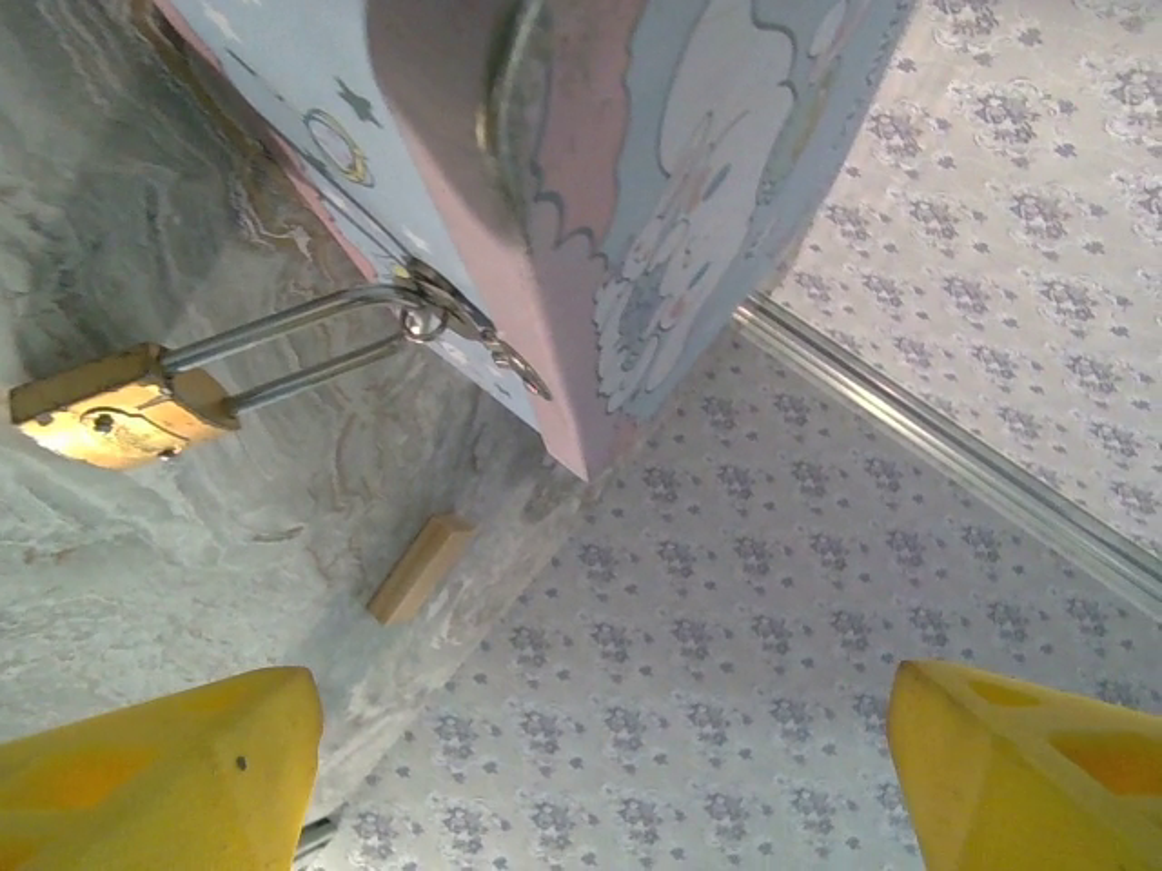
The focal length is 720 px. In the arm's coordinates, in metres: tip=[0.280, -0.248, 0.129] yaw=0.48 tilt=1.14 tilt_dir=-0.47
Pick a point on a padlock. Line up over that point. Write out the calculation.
Padlock: pixel (118, 409)
Spot straight below the gripper: (41, 240)
Offset right in the image ≈ -0.015 m (measured in the arm's xy plane; from this camera angle, the point appears right of the landing spot)
Offset up in the image ≈ -0.020 m
Image right, in the arm's axes = (cos(yaw), sin(yaw)) = (cos(0.48), sin(0.48)) = (0.887, 0.462)
Image up, in the arm's axes = (-sin(yaw), cos(yaw)) = (-0.462, 0.887)
Move = offset right × image right + offset up × image up = -0.015 × (0.887, 0.462) + (-0.020) × (-0.462, 0.887) = (-0.004, -0.025) m
New position = tip + move = (0.280, -0.248) + (-0.004, -0.025) = (0.276, -0.273) m
Length of the move = √((-0.004)² + (-0.025)²) = 0.025 m
Already lined up (within 0.02 m)? 0.025 ≥ 0.02, so no
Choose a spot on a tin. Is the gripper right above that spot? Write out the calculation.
Tin: pixel (727, 182)
Spot straight below the gripper: (41, 240)
Offset right in the image ≈ 0.086 m
Offset up in the image ≈ -0.014 m (measured in the arm's xy plane; from this camera angle, the point appears above the landing spot)
Image right, in the arm's axes = (cos(yaw), sin(yaw)) = (cos(0.48), sin(0.48)) = (0.887, 0.462)
Image up, in the arm's axes = (-sin(yaw), cos(yaw)) = (-0.462, 0.887)
Move = offset right × image right + offset up × image up = 0.086 × (0.887, 0.462) + (-0.014) × (-0.462, 0.887) = (0.083, 0.027) m
New position = tip + move = (0.280, -0.248) + (0.083, 0.027) = (0.363, -0.221) m
Length of the move = √(0.083² + 0.027²) = 0.087 m
Lined up (within 0.02 m)? 0.087 ≥ 0.02, so no
